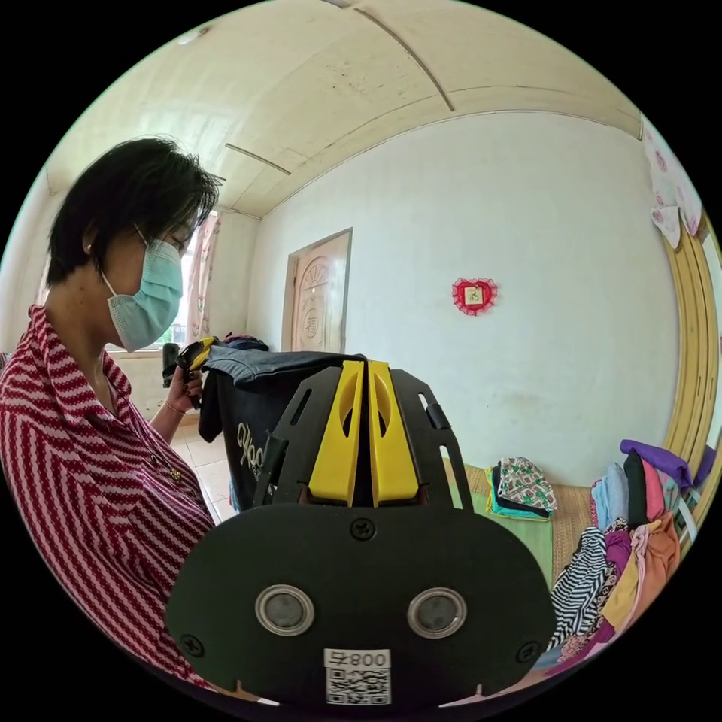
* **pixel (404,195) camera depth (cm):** 131.7
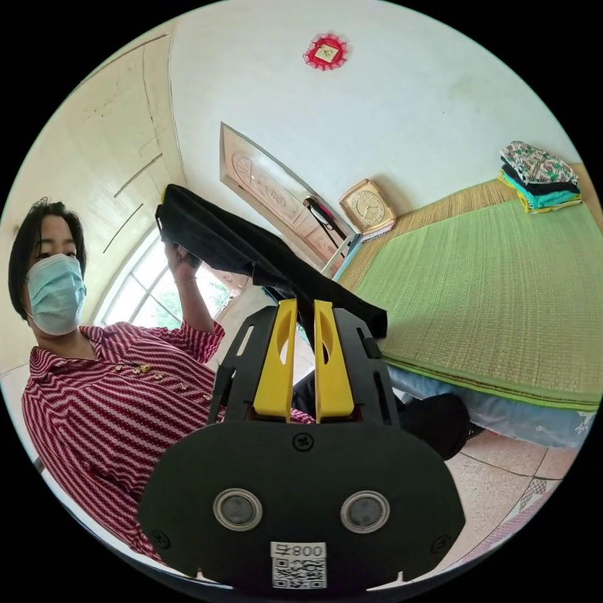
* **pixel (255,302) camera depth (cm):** 304.7
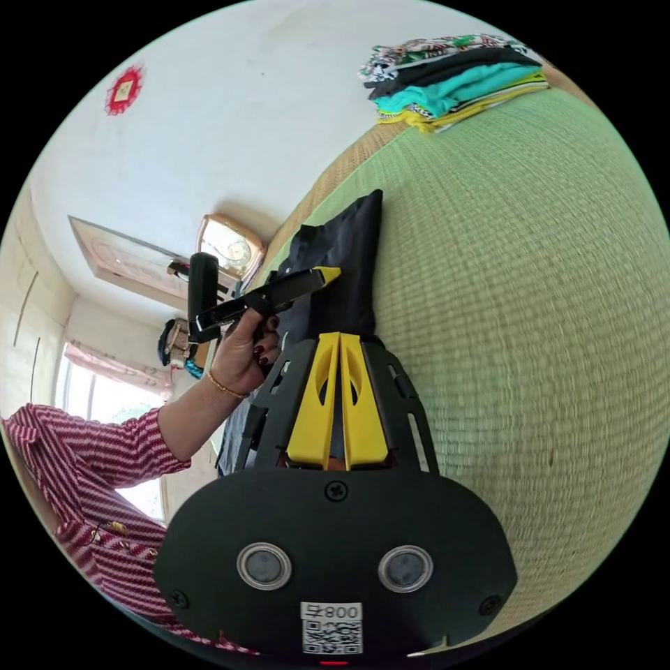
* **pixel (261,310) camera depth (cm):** 20.7
